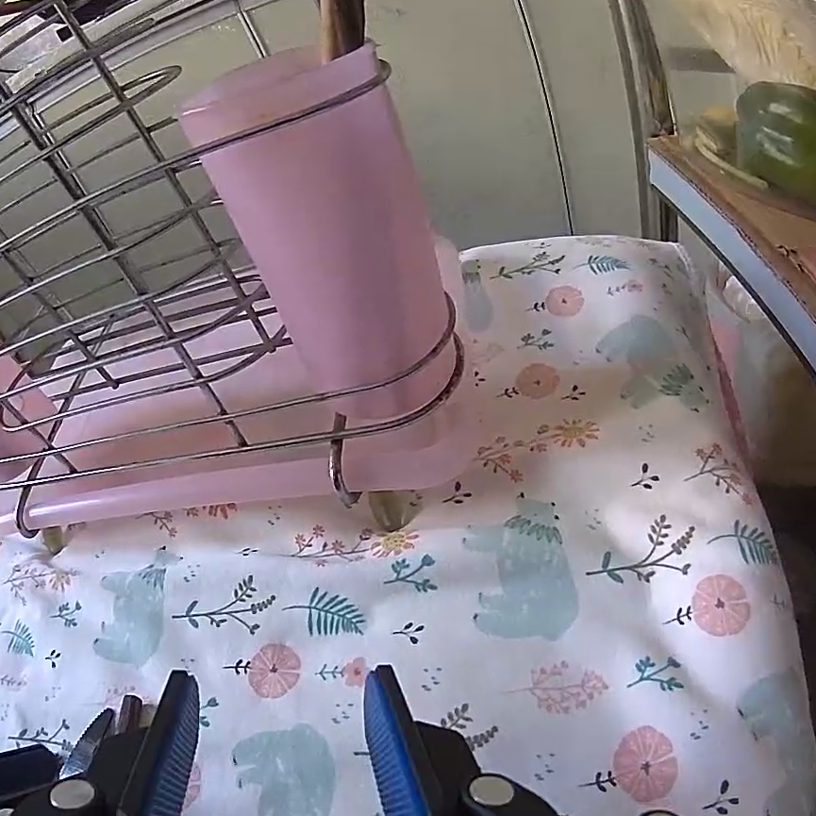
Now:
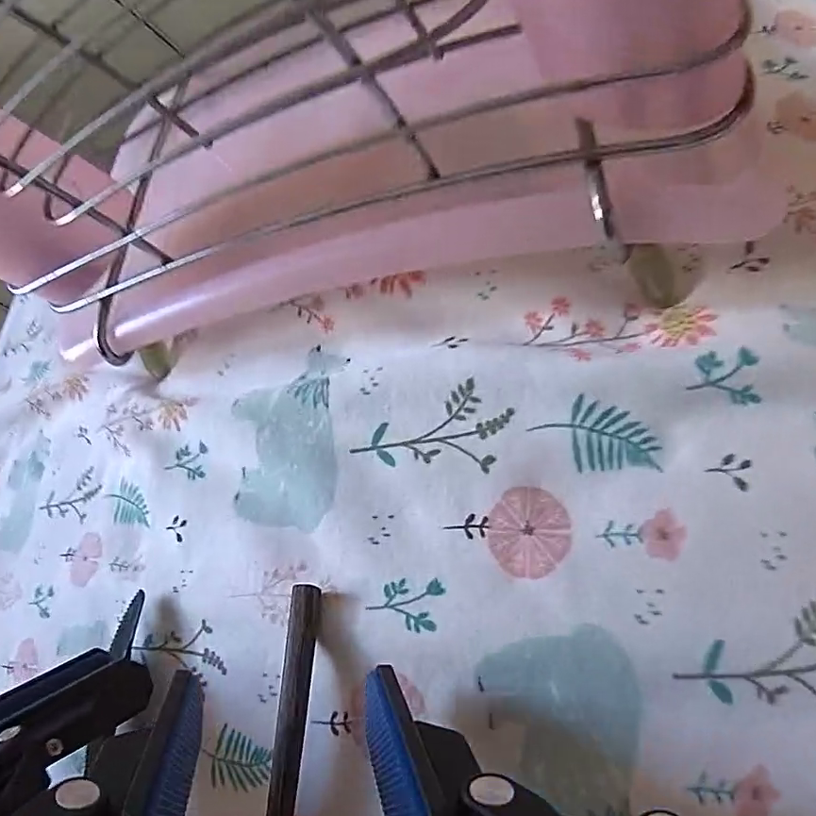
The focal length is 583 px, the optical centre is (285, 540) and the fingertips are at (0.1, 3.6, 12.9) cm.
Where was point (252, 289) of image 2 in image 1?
[126, 502]
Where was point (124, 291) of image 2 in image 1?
[39, 485]
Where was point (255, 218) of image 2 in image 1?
[133, 455]
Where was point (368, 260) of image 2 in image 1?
[201, 494]
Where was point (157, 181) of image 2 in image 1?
[73, 418]
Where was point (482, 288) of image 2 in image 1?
[271, 517]
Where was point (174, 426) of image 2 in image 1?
[60, 589]
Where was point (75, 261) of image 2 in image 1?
[12, 457]
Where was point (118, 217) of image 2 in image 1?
[45, 433]
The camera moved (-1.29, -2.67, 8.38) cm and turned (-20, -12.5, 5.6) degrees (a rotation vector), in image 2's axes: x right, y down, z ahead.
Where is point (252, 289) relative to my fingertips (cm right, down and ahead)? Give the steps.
Same point in image 1: (126, 502)
Lens distortion: too large to triangulate
Depth by eye ≈ 16.1 cm
Right of the camera ≈ -1.0 cm
Down from the camera ≈ -7.5 cm
Offset = (right, down, depth) - fingertips = (-1.0, -7.5, 16.1) - (0.1, 3.6, 12.9) = (-1.1, -11.1, 3.2) cm
Is that point where the fingertips would close? no
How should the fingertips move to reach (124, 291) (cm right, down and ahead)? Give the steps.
Same point in image 1: (39, 485)
Lens distortion: too large to triangulate
Depth by eye ≈ 19.3 cm
Right of the camera ≈ -5.9 cm
Down from the camera ≈ -9.1 cm
Offset = (right, down, depth) - fingertips = (-5.9, -9.1, 19.3) - (0.1, 3.6, 12.9) = (-6.0, -12.7, 6.4) cm
Is that point where the fingertips would close? no
